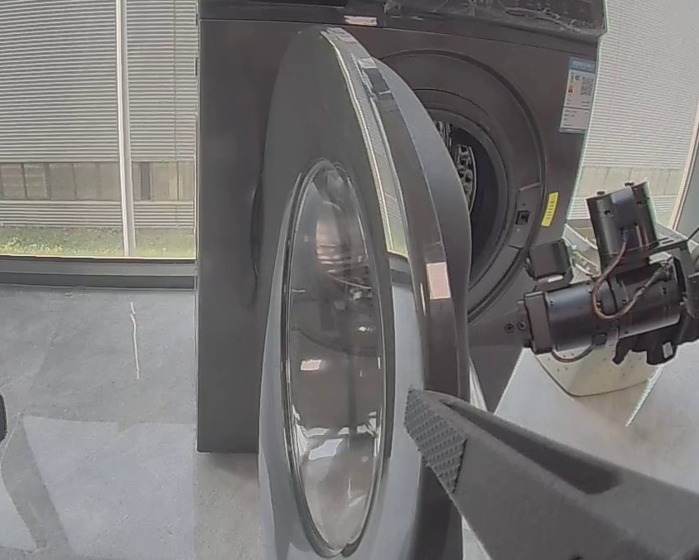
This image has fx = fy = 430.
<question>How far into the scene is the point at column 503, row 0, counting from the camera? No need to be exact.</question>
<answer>approx. 49 centimeters</answer>
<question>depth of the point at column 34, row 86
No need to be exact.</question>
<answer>approx. 82 centimeters</answer>
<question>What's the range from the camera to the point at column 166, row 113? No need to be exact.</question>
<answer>approx. 99 centimeters</answer>
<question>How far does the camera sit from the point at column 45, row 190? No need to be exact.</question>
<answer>approx. 97 centimeters</answer>
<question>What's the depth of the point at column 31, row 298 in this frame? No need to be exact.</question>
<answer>approx. 99 centimeters</answer>
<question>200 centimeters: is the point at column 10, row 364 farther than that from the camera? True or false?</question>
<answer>false</answer>
